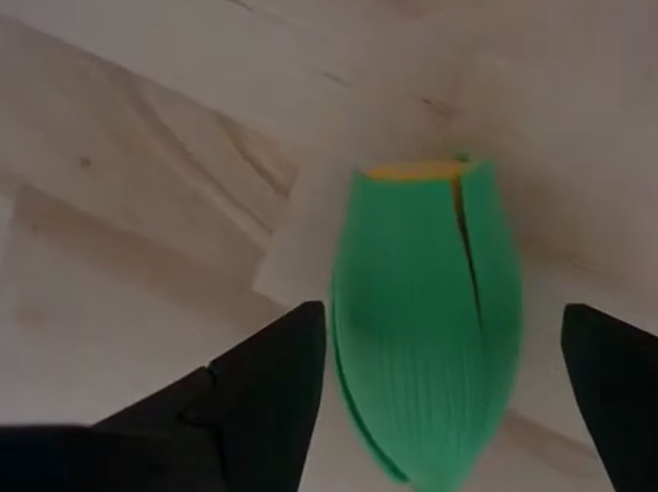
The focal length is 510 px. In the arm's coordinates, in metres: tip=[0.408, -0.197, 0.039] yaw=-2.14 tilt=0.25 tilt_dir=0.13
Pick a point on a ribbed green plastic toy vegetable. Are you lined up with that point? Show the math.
Ribbed green plastic toy vegetable: at (425, 286)
Going straight down, the gripper lands at: (449, 320)
Gap right in the image ≈ -0.006 m
Gap up in the image ≈ 0.008 m
Image right, in the arm's axes = (cos(yaw), sin(yaw)) = (cos(-2.14), sin(-2.14)) = (-0.539, -0.842)
Image up, in the arm's axes = (-sin(yaw), cos(yaw)) = (0.842, -0.539)
Move = gap right × image right + gap up × image up = -0.006 × (-0.539, -0.842) + 0.008 × (0.842, -0.539) = (0.010, 0.001) m
Goal = tip + move = (0.408, -0.197) + (0.010, 0.001) = (0.418, -0.196) m
Length of the move = √(0.010² + 0.001²) = 0.010 m
Lined up (within 0.02 m)? 0.010 < 0.02, so yes
